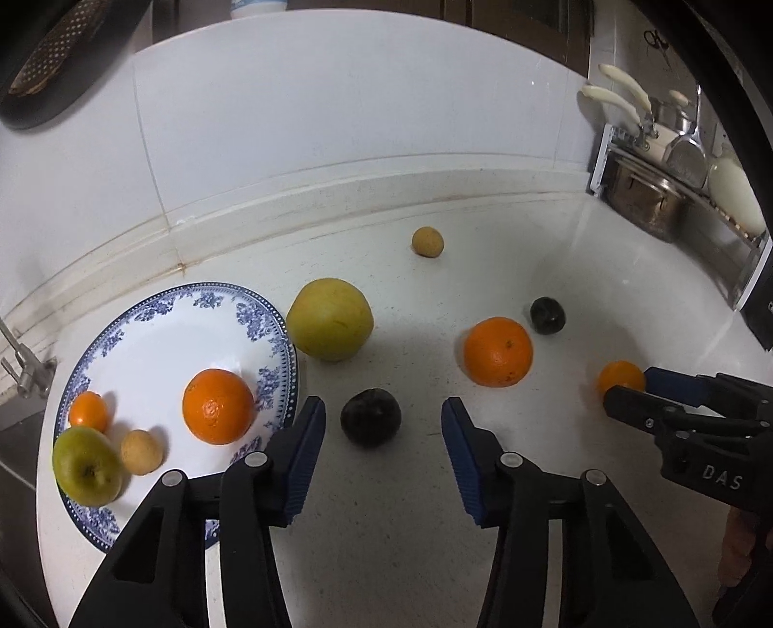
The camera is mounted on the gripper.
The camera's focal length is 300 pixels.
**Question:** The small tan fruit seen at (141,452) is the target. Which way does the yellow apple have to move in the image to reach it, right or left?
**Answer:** left

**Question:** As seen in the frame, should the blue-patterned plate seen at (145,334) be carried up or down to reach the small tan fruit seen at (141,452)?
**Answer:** down

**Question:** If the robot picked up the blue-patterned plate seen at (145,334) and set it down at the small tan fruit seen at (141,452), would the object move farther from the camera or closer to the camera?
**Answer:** closer

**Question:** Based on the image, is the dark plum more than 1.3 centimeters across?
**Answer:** yep

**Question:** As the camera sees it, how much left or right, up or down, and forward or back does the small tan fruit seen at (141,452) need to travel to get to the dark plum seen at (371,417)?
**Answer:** 12.3 centimeters to the right, 2.5 centimeters up, 2.3 centimeters forward

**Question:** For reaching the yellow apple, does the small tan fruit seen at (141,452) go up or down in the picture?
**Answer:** up

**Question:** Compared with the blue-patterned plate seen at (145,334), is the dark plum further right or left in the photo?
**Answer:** right

